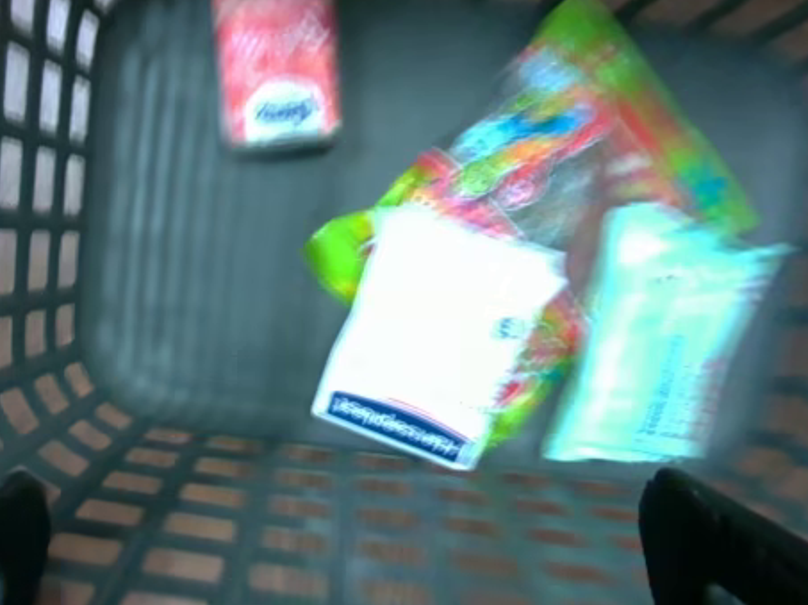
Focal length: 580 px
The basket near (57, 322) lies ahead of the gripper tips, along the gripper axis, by 17 cm.
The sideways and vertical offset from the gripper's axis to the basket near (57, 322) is 14 cm to the left and 6 cm down.
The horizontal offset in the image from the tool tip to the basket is 14 cm to the left.
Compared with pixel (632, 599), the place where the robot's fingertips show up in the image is higher.
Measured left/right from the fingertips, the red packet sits 3 cm to the left.
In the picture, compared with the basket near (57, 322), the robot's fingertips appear lower.
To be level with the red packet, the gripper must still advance 21 cm.
